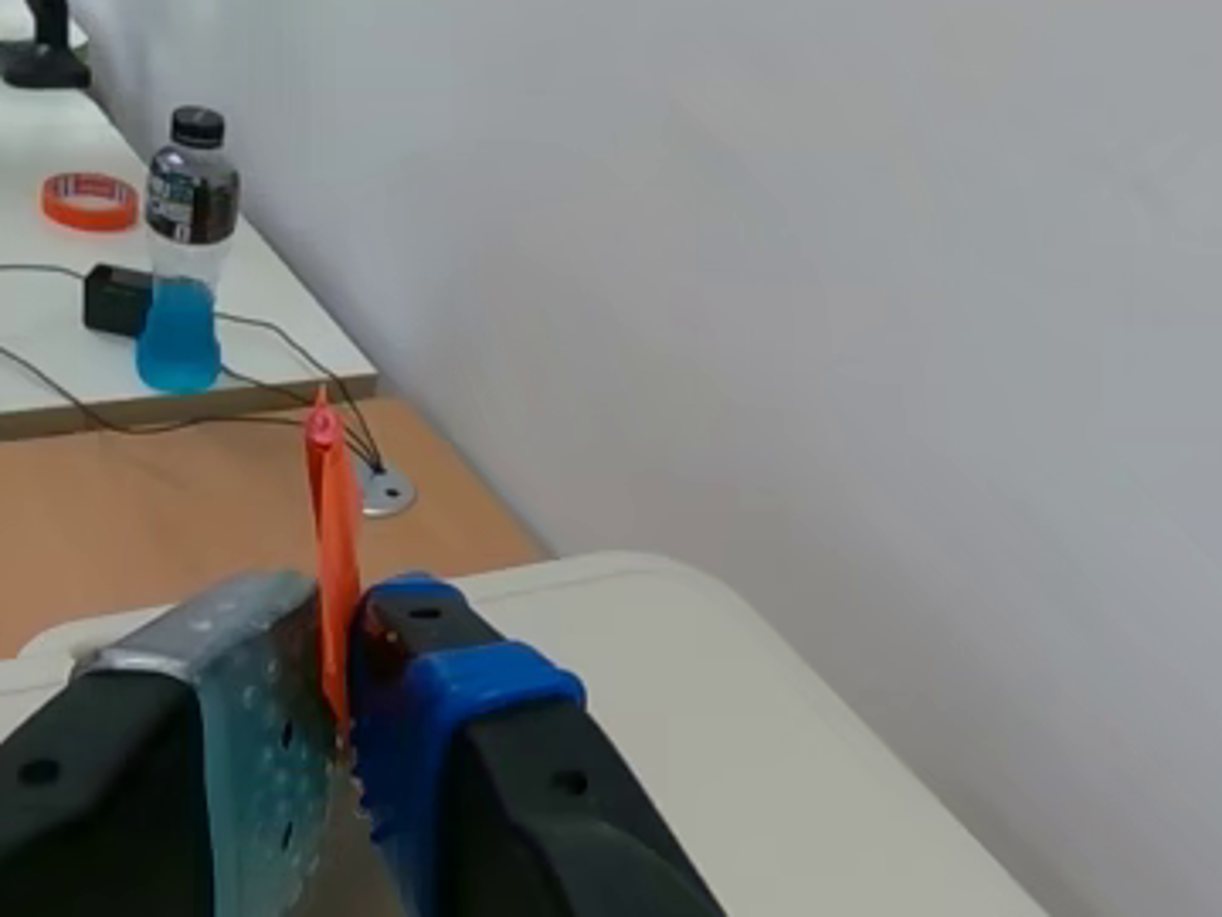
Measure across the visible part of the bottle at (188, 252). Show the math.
True size ≈ 21.9 cm
Edges: (180, 393), (198, 111)
Apparent size = √((198 - 180)² + (393 - 111)²) = 283 px
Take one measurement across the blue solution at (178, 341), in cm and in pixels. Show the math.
True size ≈ 8.8 cm
Edges: (178, 280), (178, 392)
Apparent size = 392 - 280 = 112 px
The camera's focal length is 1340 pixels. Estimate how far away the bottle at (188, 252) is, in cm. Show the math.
Distance = focal length × true size / apparent size = 1340 × 21.9 / 283 = 103.7 cm
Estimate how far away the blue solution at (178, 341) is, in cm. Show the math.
Distance = focal length × true size / apparent size = 1340 × 8.8 / 112 = 105.3 cm
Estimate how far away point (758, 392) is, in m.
0.806
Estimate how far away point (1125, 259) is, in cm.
60.1
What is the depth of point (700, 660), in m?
0.617
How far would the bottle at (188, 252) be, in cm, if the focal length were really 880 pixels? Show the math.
Distance = focal length × true size / apparent size = 880 × 21.9 / 283 = 68.1 cm
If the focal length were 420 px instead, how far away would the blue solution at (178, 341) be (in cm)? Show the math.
Distance = focal length × true size / apparent size = 420 × 8.8 / 112 = 33.0 cm
